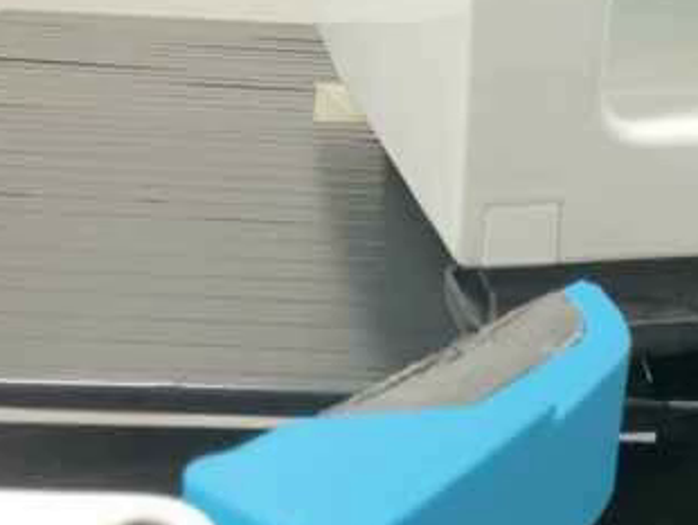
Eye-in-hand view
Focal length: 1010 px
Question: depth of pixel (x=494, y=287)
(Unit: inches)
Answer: 10.4 inches

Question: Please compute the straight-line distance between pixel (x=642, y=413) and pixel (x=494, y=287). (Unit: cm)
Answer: 5.6 centimetres

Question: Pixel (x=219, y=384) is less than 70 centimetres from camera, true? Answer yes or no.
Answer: yes

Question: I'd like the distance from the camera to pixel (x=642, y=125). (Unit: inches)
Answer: 9.8 inches

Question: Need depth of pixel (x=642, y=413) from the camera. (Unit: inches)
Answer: 10.8 inches

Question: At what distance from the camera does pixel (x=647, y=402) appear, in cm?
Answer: 27.5 centimetres

